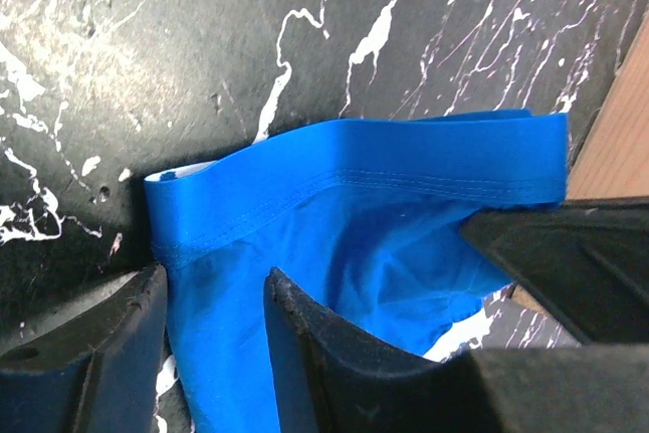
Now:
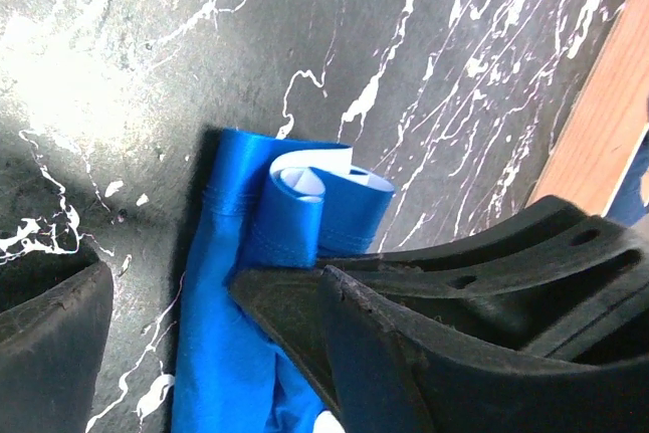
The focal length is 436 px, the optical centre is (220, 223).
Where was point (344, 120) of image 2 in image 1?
[352, 62]
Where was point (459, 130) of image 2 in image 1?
[497, 58]
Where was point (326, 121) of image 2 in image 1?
[330, 65]
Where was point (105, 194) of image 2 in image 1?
[82, 172]
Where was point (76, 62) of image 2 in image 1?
[26, 31]
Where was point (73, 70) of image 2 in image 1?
[24, 40]
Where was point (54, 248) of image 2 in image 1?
[35, 234]
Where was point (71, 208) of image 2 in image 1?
[47, 191]
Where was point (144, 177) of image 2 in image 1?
[123, 149]
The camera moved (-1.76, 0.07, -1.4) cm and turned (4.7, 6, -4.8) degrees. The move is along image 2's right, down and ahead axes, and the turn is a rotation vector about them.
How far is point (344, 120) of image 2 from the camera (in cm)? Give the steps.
Same point in image 1: (352, 62)
Lens distortion: small
Without the rotation = (352, 62) rotated by (-4.7, -6, 4.8) degrees = (312, 114)
Parallax in x = 312 − 344 = -32 px
Pixels from centre = 312 − 220 = 92 px
Depth = (focal length × move right − pixels from centre × move ahead) / parallax = (436 × (-1.76) − 92 × (-1.4)) / (-32) = (-767.36 − (-128.8)) / (-32) = -638.56 / (-32) = 20.0 cm
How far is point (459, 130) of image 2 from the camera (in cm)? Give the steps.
Same point in image 1: (497, 58)
Lens distortion: small
Without the rotation = (497, 58) rotated by (-4.7, -6, 4.8) degrees = (441, 126)
Parallax in x = 441 − 459 = -18 px
Pixels from centre = 441 − 220 = 221 px
Depth = (focal length × move right − pixels from centre × move ahead) / parallax = (436 × (-1.76) − 221 × (-1.4)) / (-18) = (-767.36 − (-309.4)) / (-18) = -457.96 / (-18) = 25.4 cm
